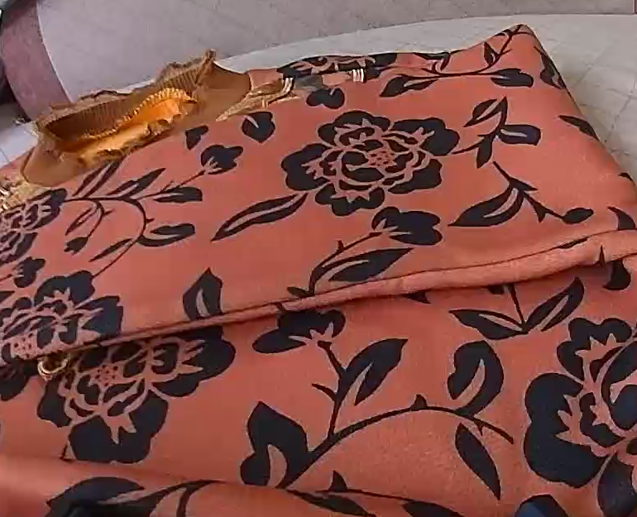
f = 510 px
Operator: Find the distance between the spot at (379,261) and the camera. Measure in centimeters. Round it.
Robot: approx. 17 cm
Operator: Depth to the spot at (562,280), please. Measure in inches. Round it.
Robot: approx. 6 in
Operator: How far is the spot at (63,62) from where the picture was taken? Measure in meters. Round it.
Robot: approx. 0.50 m
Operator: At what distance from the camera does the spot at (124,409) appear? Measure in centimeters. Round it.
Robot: approx. 15 cm
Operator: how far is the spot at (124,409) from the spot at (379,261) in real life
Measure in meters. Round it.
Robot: approx. 0.10 m
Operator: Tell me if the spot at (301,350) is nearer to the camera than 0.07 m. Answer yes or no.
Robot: no
